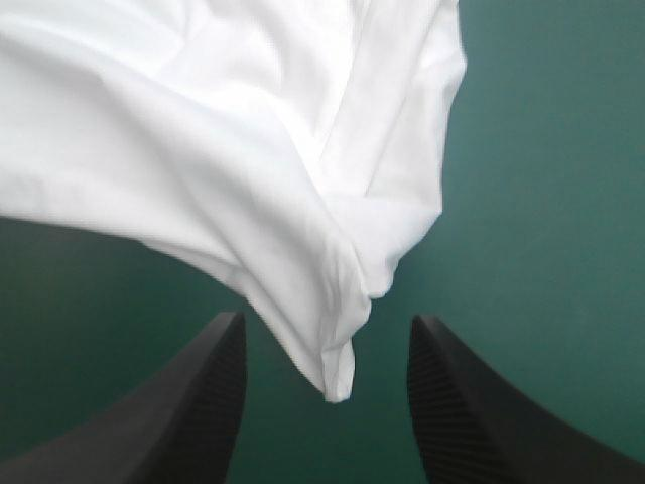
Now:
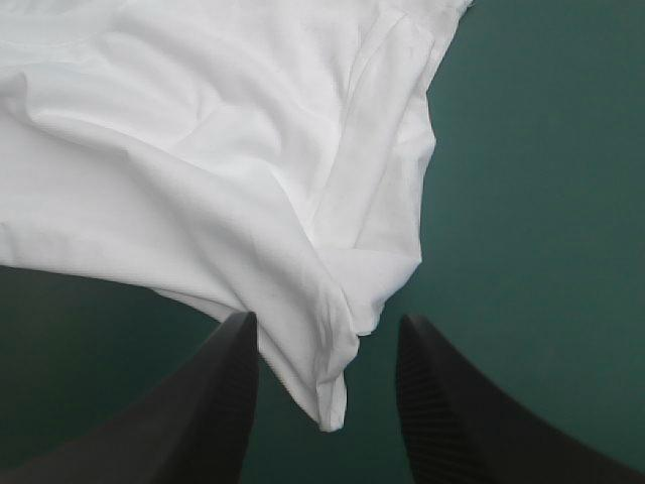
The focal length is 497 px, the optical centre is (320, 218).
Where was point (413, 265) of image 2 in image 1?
[433, 217]
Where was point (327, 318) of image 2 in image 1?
[334, 277]
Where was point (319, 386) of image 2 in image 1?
[325, 353]
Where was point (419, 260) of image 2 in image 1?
[440, 211]
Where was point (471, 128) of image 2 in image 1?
[511, 49]
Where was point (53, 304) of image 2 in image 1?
[33, 253]
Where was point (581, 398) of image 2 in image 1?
[621, 364]
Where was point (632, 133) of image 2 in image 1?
out of view
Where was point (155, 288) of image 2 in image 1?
[143, 241]
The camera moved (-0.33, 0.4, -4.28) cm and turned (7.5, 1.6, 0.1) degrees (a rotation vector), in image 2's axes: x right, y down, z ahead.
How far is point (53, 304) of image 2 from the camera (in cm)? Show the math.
Match in image 1: (33, 253)
Lens distortion: small
With the camera's turn undone = (33, 253) rotated by (-7.5, -1.6, -0.1) degrees = (9, 321)
Shift in x = 9 − 53 = -44 px
Pixels from centre = 9 − 320 = -311 px
Depth = (focal length × move right − pixels from centre × move ahead) / shift = (497 × (-0.33) − (-311) × (-4.28)) / (-44) = (-164.01 − 1331.08) / (-44) = -1495.09 / (-44) = 34.0 cm
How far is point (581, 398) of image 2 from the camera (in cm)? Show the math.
Match in image 1: (621, 364)
Lens distortion: small
With the camera's turn undone = (621, 364) rotated by (-7.5, -1.6, -0.1) degrees = (617, 434)
Shift in x = 617 − 581 = 36 px
Pixels from centre = 617 − 320 = 297 px
Depth = (focal length × move right − pixels from centre × move ahead) / shift = (497 × (-0.33) − 297 × (-4.28)) / 36 = (-164.01 − (-1271.16)) / 36 = 1107.15 / 36 = 30.8 cm
